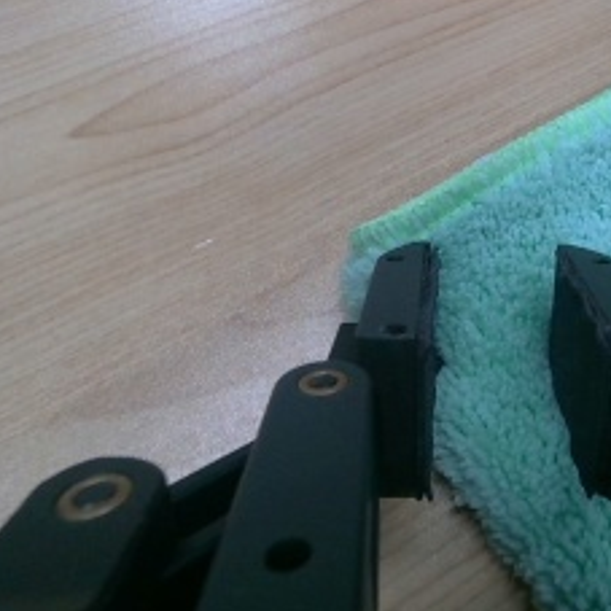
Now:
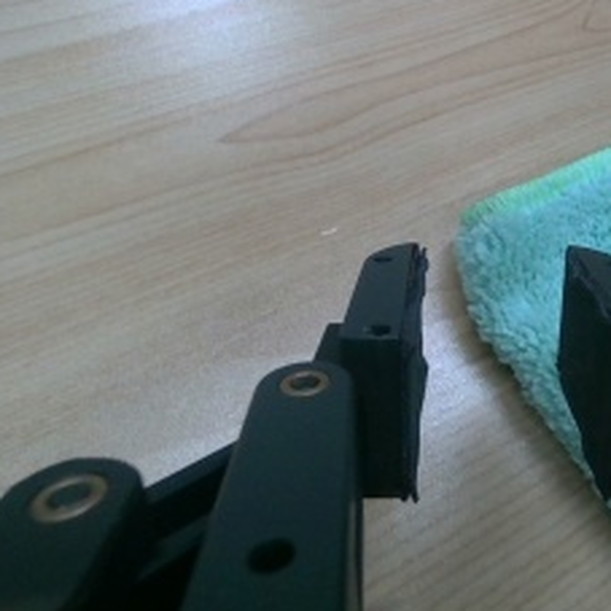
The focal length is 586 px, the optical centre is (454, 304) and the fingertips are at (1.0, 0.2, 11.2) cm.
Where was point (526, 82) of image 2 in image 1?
[465, 27]
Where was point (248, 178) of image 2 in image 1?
[105, 182]
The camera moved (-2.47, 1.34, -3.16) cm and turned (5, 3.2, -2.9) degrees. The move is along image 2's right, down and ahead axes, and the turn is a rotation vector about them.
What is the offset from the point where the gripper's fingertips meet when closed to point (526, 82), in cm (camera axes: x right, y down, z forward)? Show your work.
In image 1: (465, 27)
Lens distortion: small
Corrected for the turn = (465, 27) rotated by (-5, -3.2, 2.9) degrees = (445, 87)
Disparity in x = 445 - 526 = -81 px
Pixels from centre = 445 - 454 = -9 px
Depth = (focal length * move right - pixels from centre * move ahead) / disparity = (586 * (-2.47) - (-9) * (-3.16)) / (-81) = (-1447.42 - 28.44) / (-81) = -1475.86 / (-81) = 18.2 cm
Right of the camera = (x - centre x) * depth / focal length = (526 - 454) * 18.2 / 586 = 2.2 cm
Down from the camera = (y - centre y) * depth / focal length = (82 - 304) * 18.2 / 586 = -6.9 cm
From the fingertips = (right, down, depth) - fingertips = (2.2, -6.9, 18.2) - (1.0, 0.2, 11.2) = (1.2, -7.1, 7.0) cm
If I closed now, would that point be between the fingertips? no
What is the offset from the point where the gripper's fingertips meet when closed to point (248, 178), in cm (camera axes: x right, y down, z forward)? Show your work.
In image 1: (105, 182)
Lens distortion: small
Corrected for the turn = (105, 182) rotated by (-5, -3.2, 2.9) degrees = (71, 213)
Disparity in x = 71 - 248 = -177 px
Pixels from centre = 71 - 454 = -383 px
Depth = (focal length * move right - pixels from centre * move ahead) / disparity = (586 * (-2.47) - (-383) * (-3.16)) / (-177) = (-1447.42 - 1210.28) / (-177) = -2657.7 / (-177) = 15.0 cm
Right of the camera = (x - centre x) * depth / focal length = (248 - 454) * 15.0 / 586 = -5.3 cm
Down from the camera = (y - centre y) * depth / focal length = (178 - 304) * 15.0 / 586 = -3.2 cm
From the fingertips = (right, down, depth) - fingertips = (-5.3, -3.2, 15.0) - (1.0, 0.2, 11.2) = (-6.3, -3.4, 3.8) cm
If I closed now, would that point be between the fingertips? no
